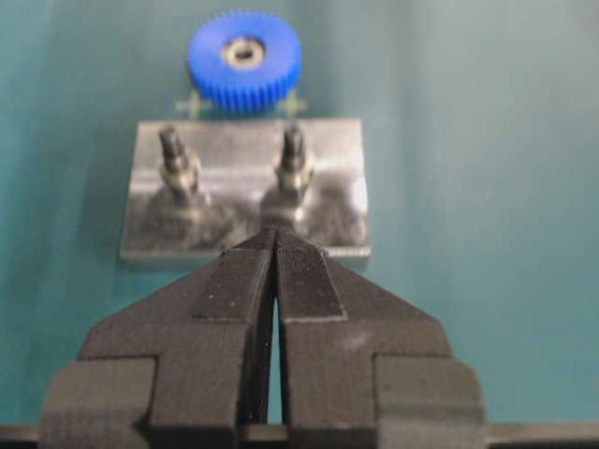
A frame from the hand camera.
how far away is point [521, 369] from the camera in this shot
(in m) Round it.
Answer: 0.30 meters from the camera.
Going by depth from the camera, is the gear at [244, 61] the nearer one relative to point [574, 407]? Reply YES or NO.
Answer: NO
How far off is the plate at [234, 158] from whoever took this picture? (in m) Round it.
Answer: I'd estimate 0.34 meters.
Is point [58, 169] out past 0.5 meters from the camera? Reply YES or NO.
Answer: NO
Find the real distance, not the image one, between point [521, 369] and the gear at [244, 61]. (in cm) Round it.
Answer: Roughly 24 centimeters.
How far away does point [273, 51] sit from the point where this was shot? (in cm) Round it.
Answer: It's roughly 38 centimeters from the lens.
